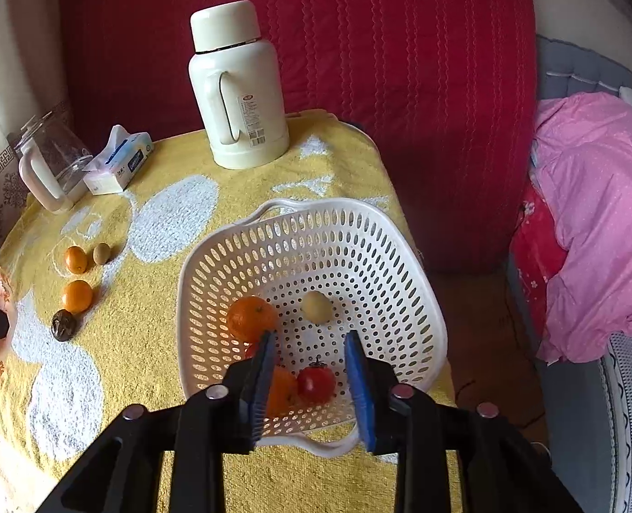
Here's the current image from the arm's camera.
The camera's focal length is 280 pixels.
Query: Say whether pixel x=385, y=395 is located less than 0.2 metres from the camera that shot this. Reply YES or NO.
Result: YES
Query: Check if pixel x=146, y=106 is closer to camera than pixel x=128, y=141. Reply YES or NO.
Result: NO
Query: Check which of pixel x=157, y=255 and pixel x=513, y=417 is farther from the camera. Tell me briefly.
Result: Looks like pixel x=513, y=417.
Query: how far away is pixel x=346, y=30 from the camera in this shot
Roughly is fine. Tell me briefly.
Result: Roughly 0.63 metres.
